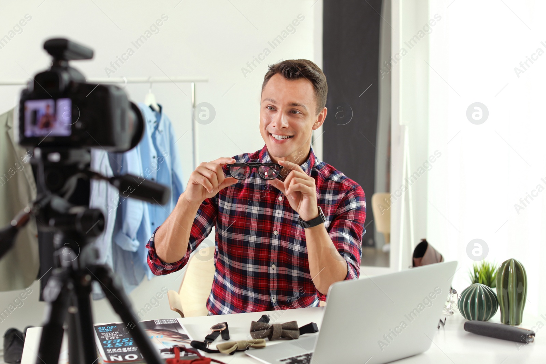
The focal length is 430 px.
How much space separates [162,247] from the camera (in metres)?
1.39

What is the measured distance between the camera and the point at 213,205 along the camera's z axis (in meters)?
1.57

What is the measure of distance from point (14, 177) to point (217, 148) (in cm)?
118

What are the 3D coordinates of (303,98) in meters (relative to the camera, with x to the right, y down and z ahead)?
(0.11, -0.30, 1.53)

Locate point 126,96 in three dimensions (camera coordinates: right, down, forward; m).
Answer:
(-0.19, -0.11, 0.56)

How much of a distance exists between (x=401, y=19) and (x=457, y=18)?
1.34 feet

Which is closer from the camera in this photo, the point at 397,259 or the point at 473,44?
the point at 473,44

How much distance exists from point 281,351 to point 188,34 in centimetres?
231

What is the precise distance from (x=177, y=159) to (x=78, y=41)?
96 centimetres

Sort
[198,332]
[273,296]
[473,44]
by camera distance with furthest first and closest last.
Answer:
[473,44] → [273,296] → [198,332]

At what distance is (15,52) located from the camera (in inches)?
102

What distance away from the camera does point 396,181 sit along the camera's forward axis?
8.53 feet

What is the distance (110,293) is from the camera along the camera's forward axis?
53 centimetres

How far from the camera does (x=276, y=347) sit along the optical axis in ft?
3.32

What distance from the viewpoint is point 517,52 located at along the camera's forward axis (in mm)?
1764

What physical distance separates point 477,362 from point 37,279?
210 centimetres

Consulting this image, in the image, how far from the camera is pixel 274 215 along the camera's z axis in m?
1.53

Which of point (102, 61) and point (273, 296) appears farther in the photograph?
point (102, 61)

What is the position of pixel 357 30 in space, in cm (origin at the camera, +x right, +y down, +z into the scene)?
(53, -95, 268)

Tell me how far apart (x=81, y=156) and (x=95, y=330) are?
0.72 meters

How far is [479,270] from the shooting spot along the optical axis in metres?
1.38

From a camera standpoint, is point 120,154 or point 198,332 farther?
point 120,154

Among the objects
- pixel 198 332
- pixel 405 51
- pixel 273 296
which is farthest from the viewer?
pixel 405 51
